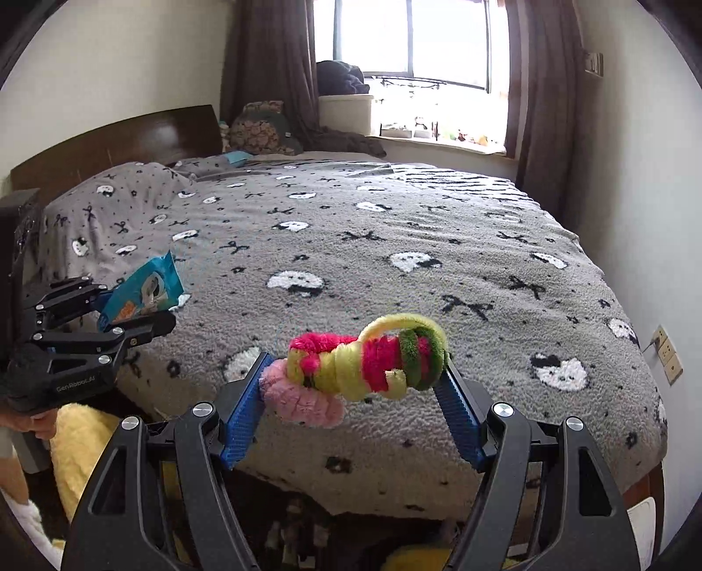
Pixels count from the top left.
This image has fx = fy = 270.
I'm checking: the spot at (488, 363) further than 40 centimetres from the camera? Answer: No.
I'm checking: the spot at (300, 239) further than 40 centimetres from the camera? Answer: Yes.
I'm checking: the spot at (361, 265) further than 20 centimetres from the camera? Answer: Yes.
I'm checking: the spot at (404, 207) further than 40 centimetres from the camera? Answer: Yes.
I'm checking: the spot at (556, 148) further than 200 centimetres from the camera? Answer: No.
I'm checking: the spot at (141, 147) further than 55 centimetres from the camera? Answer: Yes.
